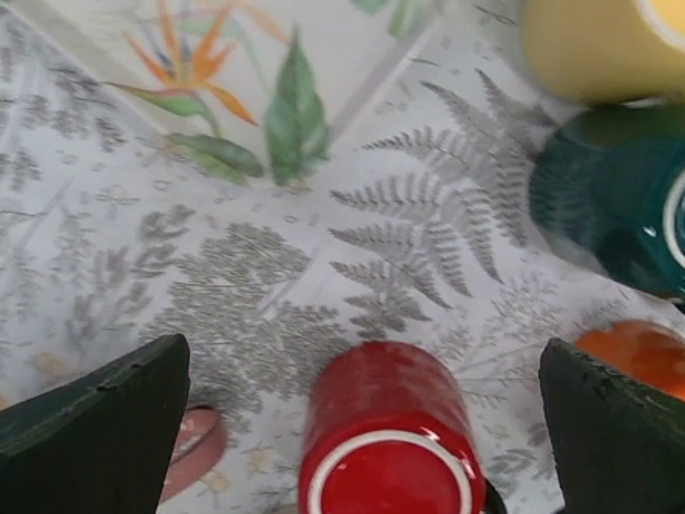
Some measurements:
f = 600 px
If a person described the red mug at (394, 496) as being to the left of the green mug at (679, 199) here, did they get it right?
yes
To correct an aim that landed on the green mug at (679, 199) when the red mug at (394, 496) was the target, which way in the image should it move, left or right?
left
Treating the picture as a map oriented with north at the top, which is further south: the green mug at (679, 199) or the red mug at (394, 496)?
the red mug
